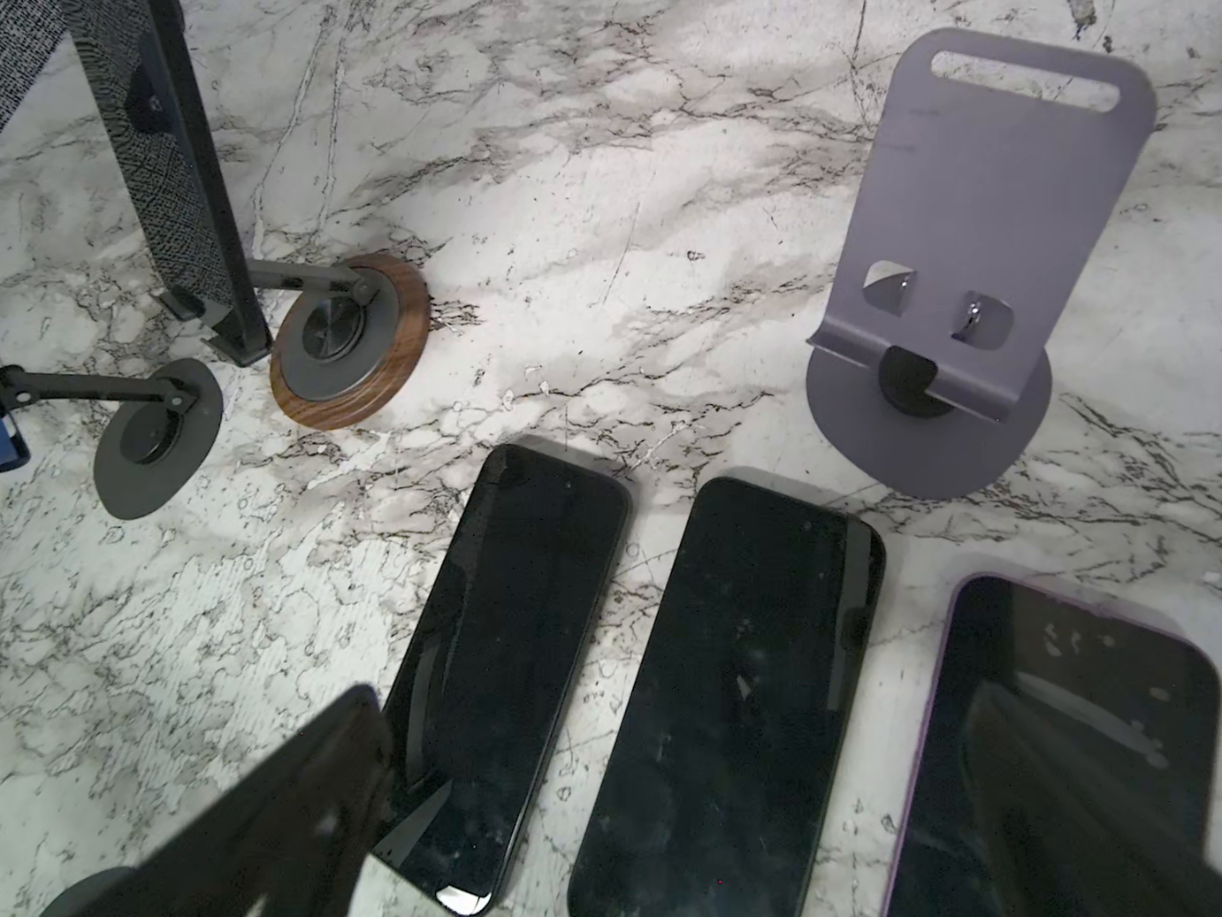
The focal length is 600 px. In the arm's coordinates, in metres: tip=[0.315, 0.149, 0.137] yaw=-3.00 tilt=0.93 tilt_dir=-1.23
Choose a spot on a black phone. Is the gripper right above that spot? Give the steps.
Black phone: at (717, 777)
Going straight down, the gripper lands at: (776, 711)
Gap right in the picture ≈ -0.021 m
Gap up in the picture ≈ -0.019 m
Picture right, in the arm's axes = (cos(yaw), sin(yaw)) = (cos(-3.00), sin(-3.00)) = (-0.990, -0.141)
Picture up, in the arm's axes = (-sin(yaw), cos(yaw)) = (0.141, -0.990)
Move = gap right × picture right + gap up × picture up = -0.021 × (-0.990, -0.141) + (-0.019) × (0.141, -0.990) = (0.018, 0.022) m
Goal = tip + move = (0.315, 0.149) + (0.018, 0.022) = (0.333, 0.171) m
Length of the move = √(0.018² + 0.022²) = 0.028 m
Lined up (within 0.02 m)? 0.028 ≥ 0.02, so no
